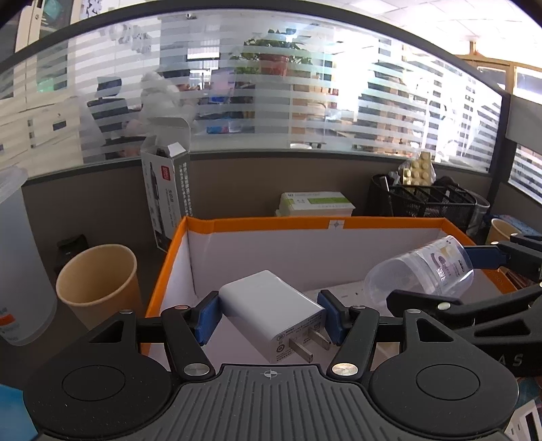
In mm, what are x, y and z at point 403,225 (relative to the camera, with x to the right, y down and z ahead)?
(140, -9, 244)

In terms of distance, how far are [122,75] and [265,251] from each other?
28.8cm

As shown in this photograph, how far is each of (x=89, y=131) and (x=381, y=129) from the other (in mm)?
429

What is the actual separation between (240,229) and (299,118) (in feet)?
0.622

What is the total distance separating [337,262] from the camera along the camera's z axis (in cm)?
26.0

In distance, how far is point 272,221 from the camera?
22.6 cm

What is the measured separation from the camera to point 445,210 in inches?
12.24

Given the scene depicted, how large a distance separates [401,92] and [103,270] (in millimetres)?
455

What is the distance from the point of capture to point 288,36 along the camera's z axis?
251 mm

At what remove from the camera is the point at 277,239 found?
0.236 m

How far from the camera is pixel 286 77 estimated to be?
0.929 feet

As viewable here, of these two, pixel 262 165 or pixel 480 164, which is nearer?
pixel 262 165

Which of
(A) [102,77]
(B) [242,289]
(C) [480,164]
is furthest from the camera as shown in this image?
(C) [480,164]

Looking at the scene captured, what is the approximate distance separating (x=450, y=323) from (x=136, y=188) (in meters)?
0.360

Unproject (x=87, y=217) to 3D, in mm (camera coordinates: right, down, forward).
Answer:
(-281, -25, 309)

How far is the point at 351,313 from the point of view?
102mm

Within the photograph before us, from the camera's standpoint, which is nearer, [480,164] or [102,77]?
[102,77]

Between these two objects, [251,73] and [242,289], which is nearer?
[242,289]

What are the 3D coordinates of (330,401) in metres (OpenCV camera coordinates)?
(0.014, 0.039, 0.049)

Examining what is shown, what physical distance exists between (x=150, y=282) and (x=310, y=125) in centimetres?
29.8

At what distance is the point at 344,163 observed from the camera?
35.7 centimetres

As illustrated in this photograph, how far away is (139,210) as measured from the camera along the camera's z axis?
32.4 centimetres

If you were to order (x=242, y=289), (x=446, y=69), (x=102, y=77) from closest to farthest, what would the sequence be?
1. (x=242, y=289)
2. (x=102, y=77)
3. (x=446, y=69)
